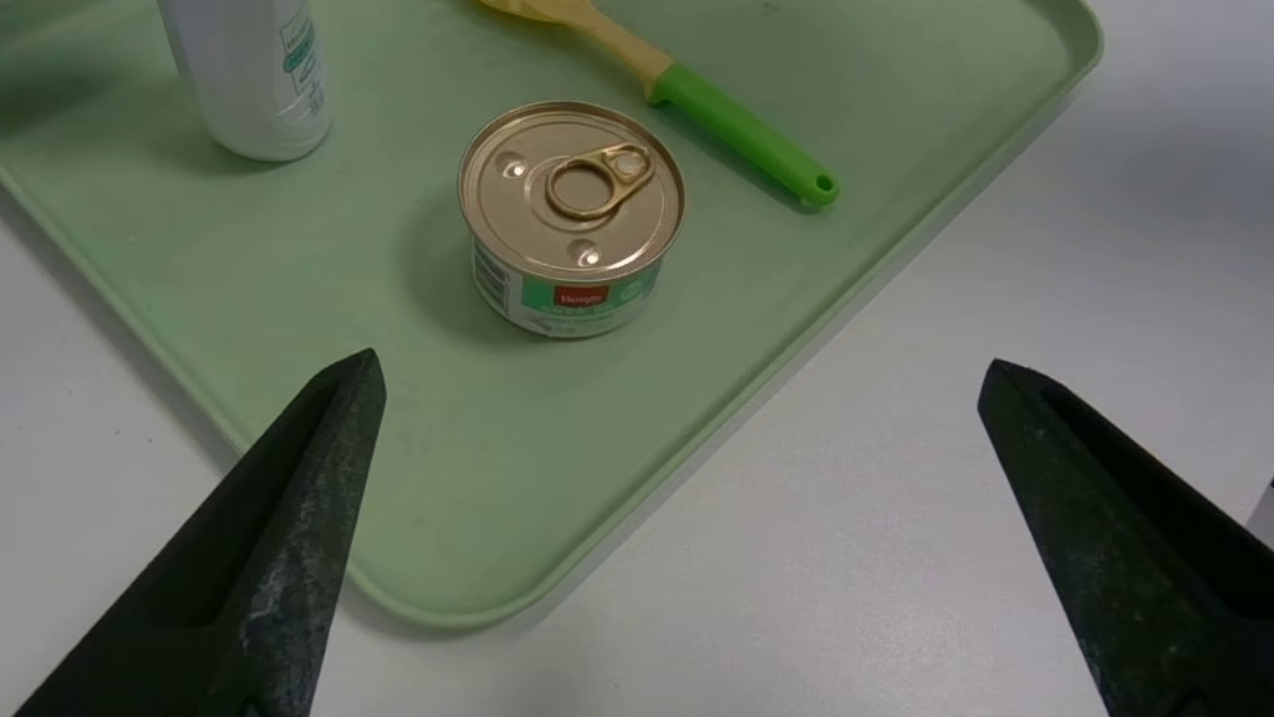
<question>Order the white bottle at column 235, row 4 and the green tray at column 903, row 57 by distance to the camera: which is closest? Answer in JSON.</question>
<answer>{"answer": "white bottle"}</answer>
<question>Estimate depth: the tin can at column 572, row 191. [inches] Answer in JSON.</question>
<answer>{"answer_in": 9.2}</answer>
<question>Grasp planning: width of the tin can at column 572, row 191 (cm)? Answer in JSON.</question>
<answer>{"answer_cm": 6.2}</answer>
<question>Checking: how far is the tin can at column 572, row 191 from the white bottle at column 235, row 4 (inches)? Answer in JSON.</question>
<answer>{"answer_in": 4.0}</answer>
